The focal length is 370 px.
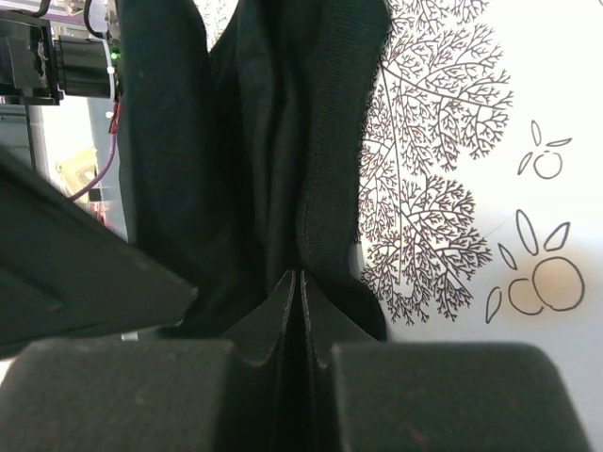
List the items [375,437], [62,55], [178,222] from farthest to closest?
[62,55] → [178,222] → [375,437]

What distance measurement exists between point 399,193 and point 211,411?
0.292ft

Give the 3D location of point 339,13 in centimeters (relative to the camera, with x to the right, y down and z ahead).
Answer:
(1.1, -6.6, 11.1)

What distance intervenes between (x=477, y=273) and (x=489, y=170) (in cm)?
2.5

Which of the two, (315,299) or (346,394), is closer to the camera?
(346,394)

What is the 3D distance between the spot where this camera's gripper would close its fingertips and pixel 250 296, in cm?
2.5

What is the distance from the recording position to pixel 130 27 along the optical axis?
0.132 metres

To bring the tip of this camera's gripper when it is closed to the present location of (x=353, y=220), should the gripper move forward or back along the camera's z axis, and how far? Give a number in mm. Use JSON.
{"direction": "back", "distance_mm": 24}

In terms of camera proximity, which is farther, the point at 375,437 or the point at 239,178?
the point at 239,178

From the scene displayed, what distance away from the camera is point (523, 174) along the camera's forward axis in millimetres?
79

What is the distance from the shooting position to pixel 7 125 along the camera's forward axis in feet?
6.388

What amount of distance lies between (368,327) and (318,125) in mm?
70

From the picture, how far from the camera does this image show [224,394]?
3.4 cm

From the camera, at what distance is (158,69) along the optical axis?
0.135 m

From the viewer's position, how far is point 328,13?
113 millimetres

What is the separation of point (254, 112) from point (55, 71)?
13.92 inches

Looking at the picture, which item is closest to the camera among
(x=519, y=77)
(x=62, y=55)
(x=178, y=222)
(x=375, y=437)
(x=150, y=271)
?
(x=375, y=437)

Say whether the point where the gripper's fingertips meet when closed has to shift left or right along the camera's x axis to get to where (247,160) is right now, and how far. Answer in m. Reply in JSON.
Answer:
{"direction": "left", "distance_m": 0.021}

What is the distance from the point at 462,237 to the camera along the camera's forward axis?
9.3cm

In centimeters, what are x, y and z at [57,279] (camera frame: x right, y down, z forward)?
(-6.4, 1.3, 9.5)

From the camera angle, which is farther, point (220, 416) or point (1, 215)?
point (1, 215)

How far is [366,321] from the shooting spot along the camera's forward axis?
0.123 metres

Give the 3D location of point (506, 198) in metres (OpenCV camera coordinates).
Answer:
(0.046, -0.007, 0.083)

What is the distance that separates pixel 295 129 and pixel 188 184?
4.6 centimetres

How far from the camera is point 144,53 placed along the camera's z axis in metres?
0.133

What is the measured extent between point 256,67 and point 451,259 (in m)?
0.096

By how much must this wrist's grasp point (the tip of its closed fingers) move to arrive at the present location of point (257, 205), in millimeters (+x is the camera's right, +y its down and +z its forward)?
(-17, -29, 2)
